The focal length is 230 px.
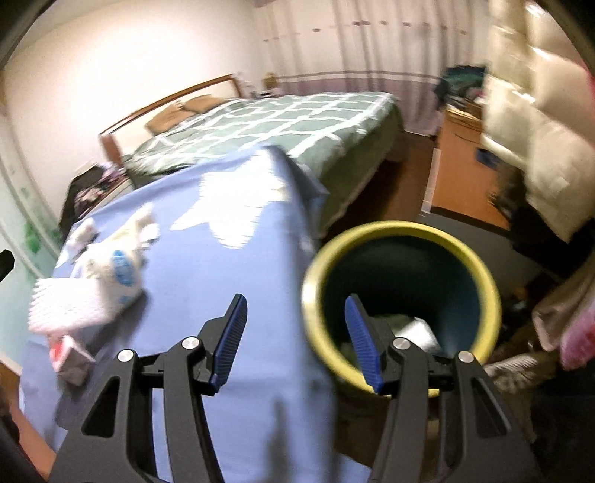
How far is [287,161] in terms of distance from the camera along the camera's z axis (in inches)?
17.16

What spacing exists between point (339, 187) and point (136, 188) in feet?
5.97

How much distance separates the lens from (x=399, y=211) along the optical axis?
1.44 metres

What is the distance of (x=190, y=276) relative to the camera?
23.9 centimetres

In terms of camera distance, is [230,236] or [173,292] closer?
[173,292]

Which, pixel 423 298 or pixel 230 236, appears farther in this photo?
pixel 423 298

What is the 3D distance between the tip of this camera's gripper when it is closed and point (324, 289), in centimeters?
14.4

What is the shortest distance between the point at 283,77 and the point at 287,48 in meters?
0.48

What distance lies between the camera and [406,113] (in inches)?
85.87

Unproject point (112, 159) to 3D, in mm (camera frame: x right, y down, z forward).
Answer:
(-1834, -847, 1638)

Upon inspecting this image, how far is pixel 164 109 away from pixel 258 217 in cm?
255.6

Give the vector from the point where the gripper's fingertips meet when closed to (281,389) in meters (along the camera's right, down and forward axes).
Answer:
(-0.011, 0.069, 0.011)

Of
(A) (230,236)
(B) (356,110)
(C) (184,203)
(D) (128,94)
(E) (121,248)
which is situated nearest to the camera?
(E) (121,248)

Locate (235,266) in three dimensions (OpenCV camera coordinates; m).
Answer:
(-0.063, 0.025, 0.237)

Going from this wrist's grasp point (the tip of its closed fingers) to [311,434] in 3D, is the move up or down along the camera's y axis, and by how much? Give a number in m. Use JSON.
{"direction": "down", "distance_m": 0.092}

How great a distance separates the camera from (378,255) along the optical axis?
320 millimetres

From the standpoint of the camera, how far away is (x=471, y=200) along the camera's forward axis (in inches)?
19.11

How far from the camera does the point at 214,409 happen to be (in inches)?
5.22

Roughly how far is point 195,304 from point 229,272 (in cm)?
4.9

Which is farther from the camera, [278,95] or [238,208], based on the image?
[278,95]

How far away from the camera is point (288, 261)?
0.23m

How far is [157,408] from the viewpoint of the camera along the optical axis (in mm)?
130

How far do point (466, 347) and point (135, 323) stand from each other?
1.268 feet

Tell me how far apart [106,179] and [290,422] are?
7.664 ft

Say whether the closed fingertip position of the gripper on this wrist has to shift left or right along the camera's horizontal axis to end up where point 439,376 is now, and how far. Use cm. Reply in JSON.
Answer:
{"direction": "right", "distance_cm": 5.0}

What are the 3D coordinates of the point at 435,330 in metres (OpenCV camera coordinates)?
(0.226, 0.141, 0.299)

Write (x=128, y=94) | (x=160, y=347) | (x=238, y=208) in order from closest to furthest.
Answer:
1. (x=160, y=347)
2. (x=238, y=208)
3. (x=128, y=94)
